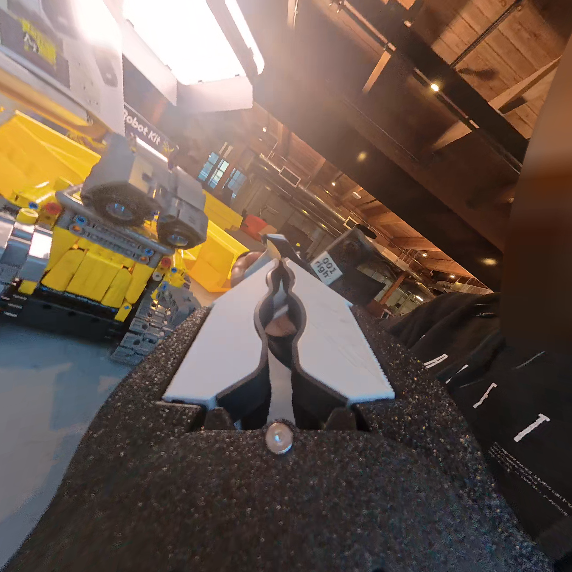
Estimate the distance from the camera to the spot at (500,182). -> I'd say 3443 millimetres.
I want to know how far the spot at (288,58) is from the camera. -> The camera is 3371 millimetres from the spot at (288,58).
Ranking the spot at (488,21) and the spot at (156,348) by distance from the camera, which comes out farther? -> That would be the spot at (488,21).
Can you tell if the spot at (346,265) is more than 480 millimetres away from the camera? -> no
